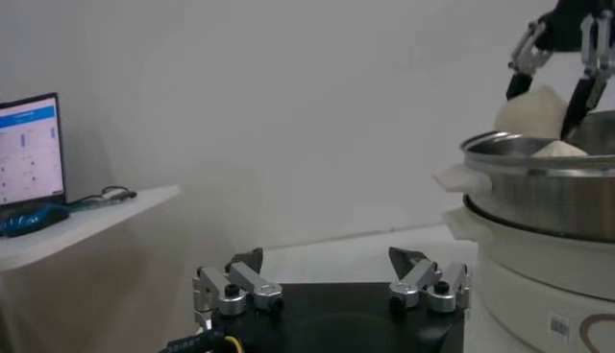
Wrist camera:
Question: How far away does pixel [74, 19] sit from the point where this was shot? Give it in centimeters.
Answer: 73.2cm.

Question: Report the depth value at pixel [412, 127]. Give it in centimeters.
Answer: Around 68.7cm.

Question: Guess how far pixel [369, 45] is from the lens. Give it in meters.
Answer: That's 0.665m.

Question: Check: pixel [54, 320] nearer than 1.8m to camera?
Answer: Yes

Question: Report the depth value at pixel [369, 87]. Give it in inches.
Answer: Roughly 26.8in from the viewpoint.

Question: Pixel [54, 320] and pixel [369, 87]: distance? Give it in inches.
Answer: Approximately 42.9in.

